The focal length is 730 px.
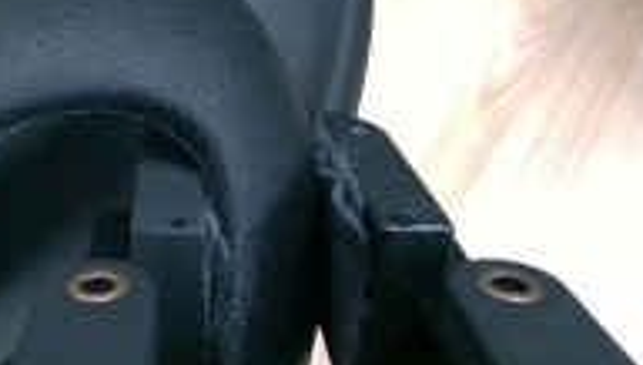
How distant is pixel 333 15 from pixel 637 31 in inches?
9.52

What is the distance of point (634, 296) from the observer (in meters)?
0.282

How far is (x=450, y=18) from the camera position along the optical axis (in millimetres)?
286

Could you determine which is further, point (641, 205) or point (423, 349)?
point (641, 205)

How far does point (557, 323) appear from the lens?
70 mm

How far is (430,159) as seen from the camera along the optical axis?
0.260 meters

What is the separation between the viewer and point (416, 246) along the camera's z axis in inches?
2.90

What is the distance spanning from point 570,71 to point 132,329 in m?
0.273

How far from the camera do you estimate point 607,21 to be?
1.064 feet

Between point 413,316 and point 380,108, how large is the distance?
0.184 metres

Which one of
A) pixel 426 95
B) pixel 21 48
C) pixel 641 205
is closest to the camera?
pixel 21 48

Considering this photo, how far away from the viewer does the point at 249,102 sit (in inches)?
3.13

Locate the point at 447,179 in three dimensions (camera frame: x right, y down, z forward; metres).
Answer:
(0.041, -0.001, 0.261)

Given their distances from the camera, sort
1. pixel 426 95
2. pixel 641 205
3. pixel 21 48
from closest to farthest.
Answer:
pixel 21 48 < pixel 426 95 < pixel 641 205

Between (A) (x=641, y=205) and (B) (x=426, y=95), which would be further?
(A) (x=641, y=205)

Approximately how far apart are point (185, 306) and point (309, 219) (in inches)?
0.78

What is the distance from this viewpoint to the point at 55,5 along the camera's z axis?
0.072m

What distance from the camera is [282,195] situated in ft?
0.266

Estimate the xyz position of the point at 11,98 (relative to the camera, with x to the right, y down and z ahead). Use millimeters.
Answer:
(-30, -8, 67)

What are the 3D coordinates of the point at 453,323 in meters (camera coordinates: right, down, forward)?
(0.012, 0.013, 0.073)

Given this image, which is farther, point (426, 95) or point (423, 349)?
point (426, 95)

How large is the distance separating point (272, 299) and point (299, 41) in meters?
0.057

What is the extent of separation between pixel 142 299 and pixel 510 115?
23.7 centimetres
